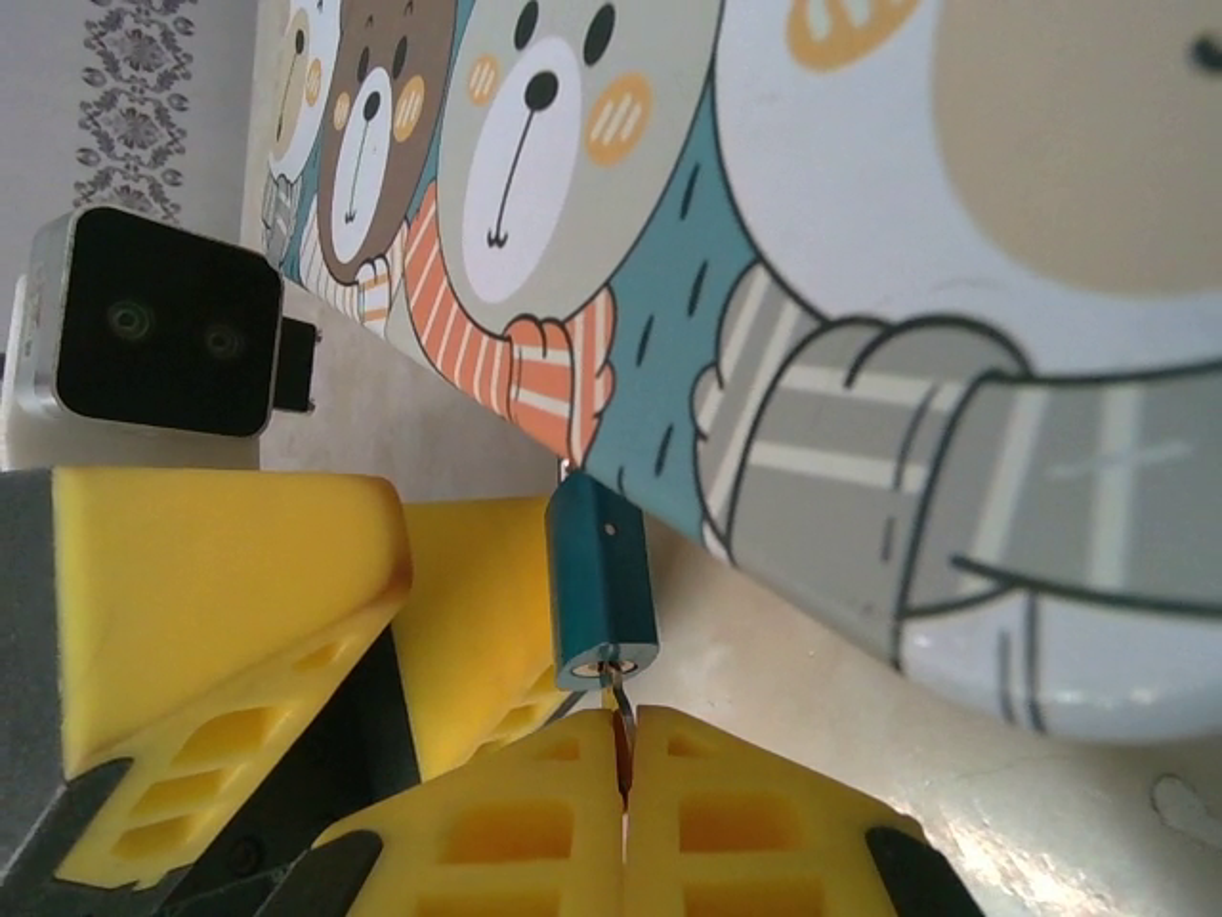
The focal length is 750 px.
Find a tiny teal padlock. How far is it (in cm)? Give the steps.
Pixel: (604, 621)
Edge pixels: (551, 583), (648, 576)
Span in pixels = √((648 - 551)² + (583 - 576)²) = 97 px
True span ≈ 1.2 cm
Distance from the camera = focal length · true span / span in pixels = 750 · 1.2 / 97 = 9.3 cm
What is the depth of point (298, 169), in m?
0.13
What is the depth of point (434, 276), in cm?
8.0
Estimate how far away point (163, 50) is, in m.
0.59
